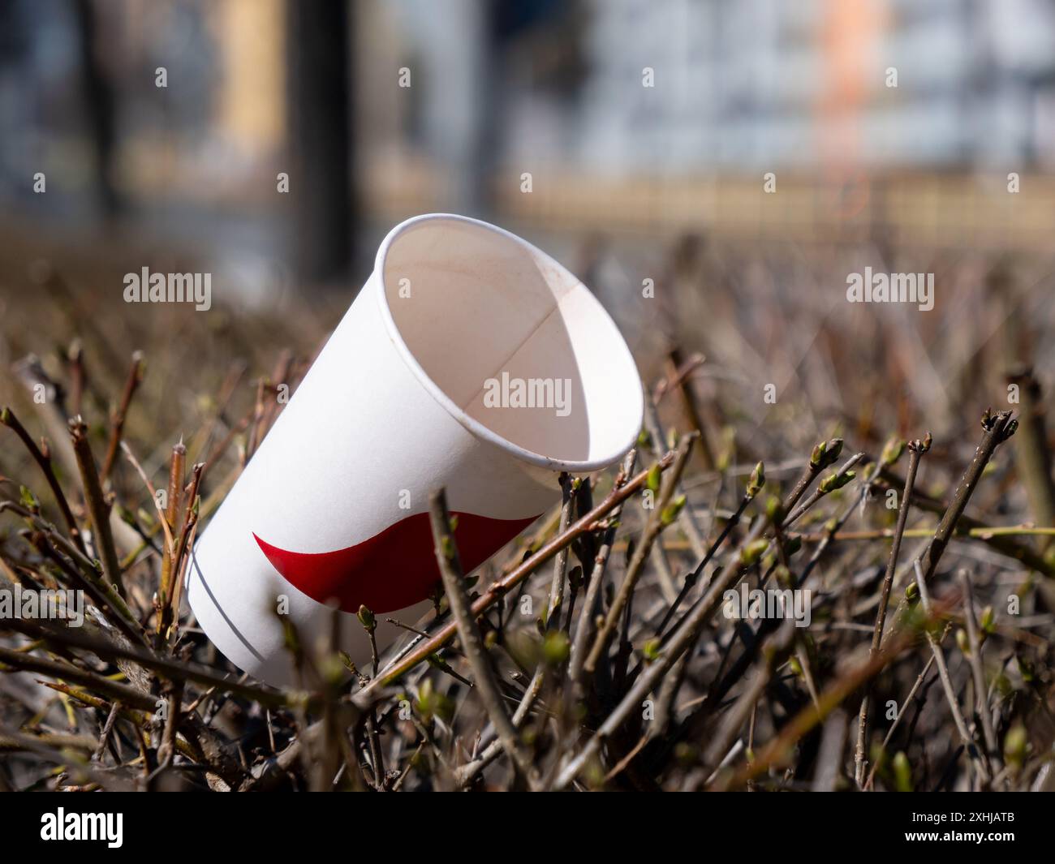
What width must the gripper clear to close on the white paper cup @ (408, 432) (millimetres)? About 66 mm, judging by the image.
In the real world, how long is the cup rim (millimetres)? close to 75 mm
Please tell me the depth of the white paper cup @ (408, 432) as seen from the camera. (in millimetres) 401 mm, roughly.
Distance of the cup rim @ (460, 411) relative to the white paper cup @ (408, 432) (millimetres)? Looks like 15 mm.
